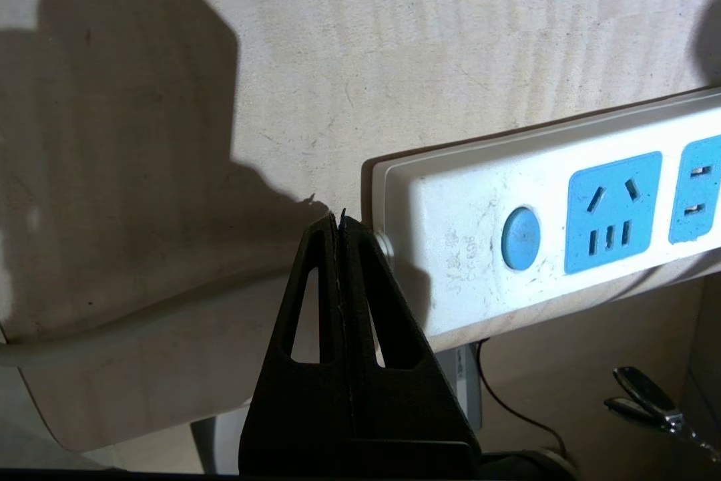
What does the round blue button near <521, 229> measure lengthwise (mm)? I make the round blue button near <521, 229> about 23 mm.
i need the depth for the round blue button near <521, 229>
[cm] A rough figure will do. Estimated at 15 cm.
